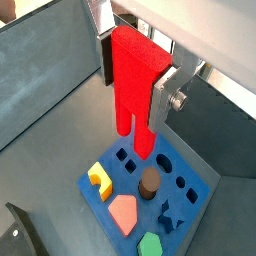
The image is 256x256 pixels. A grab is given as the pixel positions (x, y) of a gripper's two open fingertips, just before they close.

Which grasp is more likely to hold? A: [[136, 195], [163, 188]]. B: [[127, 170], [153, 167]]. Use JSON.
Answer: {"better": "A", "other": "slips"}

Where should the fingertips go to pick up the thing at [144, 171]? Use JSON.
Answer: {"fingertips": [[136, 176], [161, 193]]}

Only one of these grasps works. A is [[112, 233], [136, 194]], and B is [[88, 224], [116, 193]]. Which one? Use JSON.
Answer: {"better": "A", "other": "slips"}

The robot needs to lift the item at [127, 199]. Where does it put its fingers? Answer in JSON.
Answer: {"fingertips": [[104, 209], [141, 216]]}

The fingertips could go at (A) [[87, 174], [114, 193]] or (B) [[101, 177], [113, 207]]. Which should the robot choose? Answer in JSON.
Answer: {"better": "A", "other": "finger_hits_object"}

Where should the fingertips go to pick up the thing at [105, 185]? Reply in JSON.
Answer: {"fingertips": [[95, 189], [109, 173]]}

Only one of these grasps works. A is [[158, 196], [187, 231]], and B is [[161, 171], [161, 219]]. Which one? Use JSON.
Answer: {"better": "A", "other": "blocked"}

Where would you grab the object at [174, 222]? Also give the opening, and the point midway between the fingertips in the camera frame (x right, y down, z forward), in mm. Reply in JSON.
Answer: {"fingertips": [[169, 246], [170, 192]], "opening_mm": 80, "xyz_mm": [93, 141, 324]}

